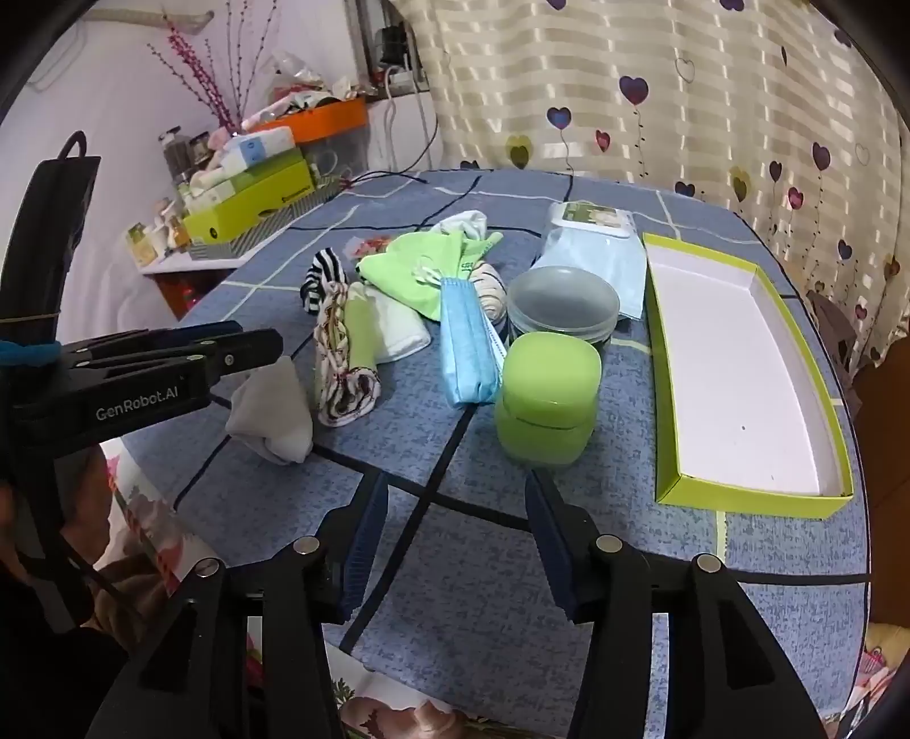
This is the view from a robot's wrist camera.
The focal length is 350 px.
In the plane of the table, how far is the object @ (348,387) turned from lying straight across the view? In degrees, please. 84°
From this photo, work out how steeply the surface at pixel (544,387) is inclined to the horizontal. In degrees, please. 7°
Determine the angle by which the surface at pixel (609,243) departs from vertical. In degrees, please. 56°
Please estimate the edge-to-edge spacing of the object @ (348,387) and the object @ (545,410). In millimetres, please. 75 mm
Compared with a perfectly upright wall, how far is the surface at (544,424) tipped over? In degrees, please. 5°
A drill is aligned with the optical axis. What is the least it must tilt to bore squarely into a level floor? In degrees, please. 44°
